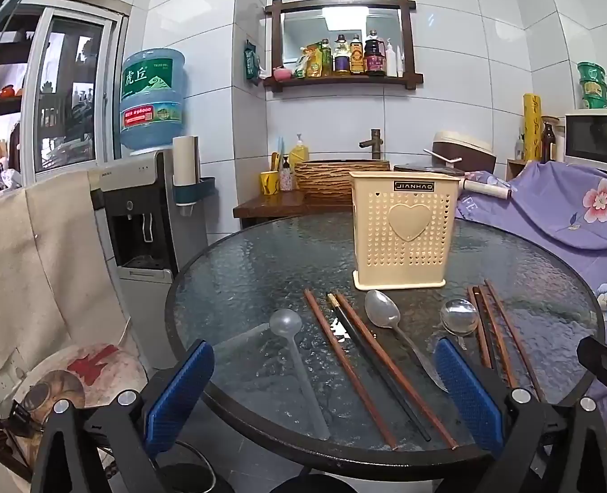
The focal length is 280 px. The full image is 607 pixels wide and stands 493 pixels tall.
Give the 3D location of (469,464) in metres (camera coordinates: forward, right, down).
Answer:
(0.116, 0.110, 0.147)

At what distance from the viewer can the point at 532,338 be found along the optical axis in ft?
0.73

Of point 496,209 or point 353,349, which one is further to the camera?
point 496,209

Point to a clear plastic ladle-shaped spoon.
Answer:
(297, 353)

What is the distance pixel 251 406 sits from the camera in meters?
0.20

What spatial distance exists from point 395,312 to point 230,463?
2.828ft

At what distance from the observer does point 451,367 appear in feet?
0.29

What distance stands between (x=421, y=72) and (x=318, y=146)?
2.199ft

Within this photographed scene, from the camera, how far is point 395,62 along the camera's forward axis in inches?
40.80

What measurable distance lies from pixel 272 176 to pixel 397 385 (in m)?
1.15

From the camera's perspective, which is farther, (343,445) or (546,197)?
(546,197)

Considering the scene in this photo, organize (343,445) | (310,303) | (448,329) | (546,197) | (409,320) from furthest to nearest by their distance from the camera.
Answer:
1. (546,197)
2. (310,303)
3. (409,320)
4. (448,329)
5. (343,445)

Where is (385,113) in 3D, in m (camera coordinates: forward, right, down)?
(1.204, 0.392, -0.664)

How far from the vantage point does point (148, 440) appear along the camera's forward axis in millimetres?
53

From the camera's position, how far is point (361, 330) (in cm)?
28.0

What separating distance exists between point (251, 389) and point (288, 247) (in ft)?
1.19

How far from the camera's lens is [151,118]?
79.2 centimetres

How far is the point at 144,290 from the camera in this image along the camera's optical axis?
0.95m
